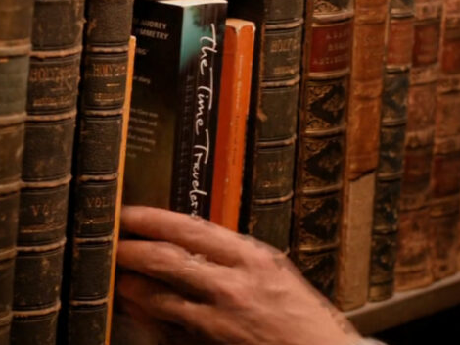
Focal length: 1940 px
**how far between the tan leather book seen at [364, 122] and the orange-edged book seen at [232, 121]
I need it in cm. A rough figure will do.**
roughly 11 centimeters

